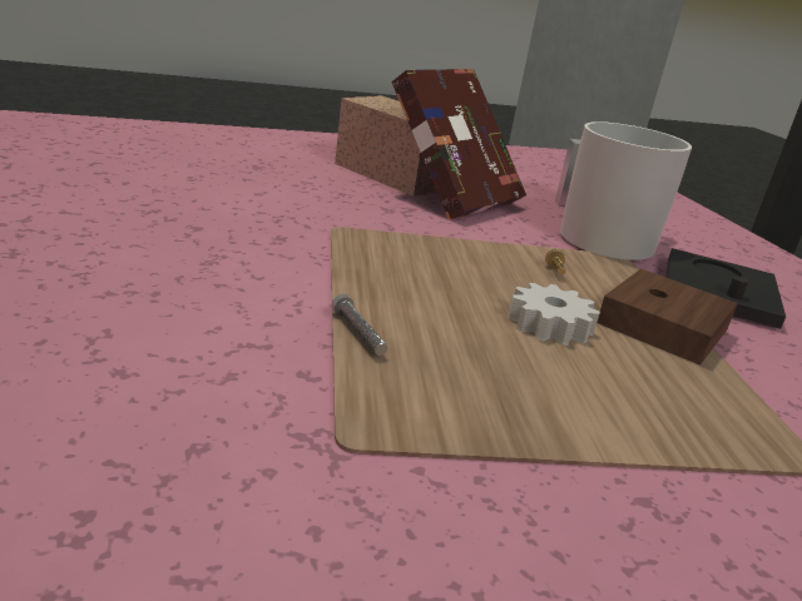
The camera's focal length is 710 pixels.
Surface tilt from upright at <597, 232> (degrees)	3
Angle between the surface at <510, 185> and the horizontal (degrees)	49
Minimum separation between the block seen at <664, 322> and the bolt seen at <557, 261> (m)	0.044
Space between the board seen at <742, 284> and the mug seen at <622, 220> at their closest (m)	0.011
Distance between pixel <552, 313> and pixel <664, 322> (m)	0.070
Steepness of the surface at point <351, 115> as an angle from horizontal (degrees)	90
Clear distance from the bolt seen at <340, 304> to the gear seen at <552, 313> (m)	0.094
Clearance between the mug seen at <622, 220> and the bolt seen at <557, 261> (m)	0.053
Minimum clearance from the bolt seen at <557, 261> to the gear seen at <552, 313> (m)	0.046
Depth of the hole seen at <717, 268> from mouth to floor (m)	0.003
